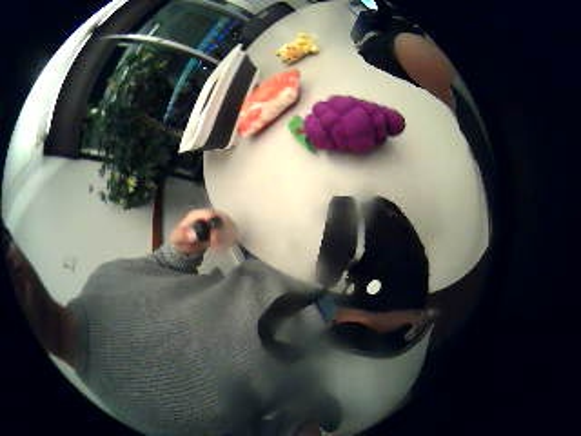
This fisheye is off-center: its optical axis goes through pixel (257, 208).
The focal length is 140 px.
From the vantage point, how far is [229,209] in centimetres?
39.4

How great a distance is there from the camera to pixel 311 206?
0.737ft

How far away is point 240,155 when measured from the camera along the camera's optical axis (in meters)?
0.390

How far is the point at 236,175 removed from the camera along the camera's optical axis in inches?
15.31

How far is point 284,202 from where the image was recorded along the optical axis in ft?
0.870

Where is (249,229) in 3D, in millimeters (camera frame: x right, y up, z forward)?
(-19, -49, 324)

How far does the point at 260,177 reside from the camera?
0.320 meters

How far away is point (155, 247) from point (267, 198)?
109.5cm

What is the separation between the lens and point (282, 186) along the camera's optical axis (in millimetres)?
273

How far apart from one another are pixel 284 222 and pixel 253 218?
0.085 meters

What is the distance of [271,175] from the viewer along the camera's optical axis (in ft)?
0.973

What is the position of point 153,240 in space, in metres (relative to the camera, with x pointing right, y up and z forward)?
(-0.852, -0.264, 0.967)

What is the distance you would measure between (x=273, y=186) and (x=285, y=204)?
52 millimetres

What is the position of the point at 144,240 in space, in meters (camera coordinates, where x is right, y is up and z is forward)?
(-0.918, -0.261, 0.926)

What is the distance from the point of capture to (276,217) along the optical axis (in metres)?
0.272
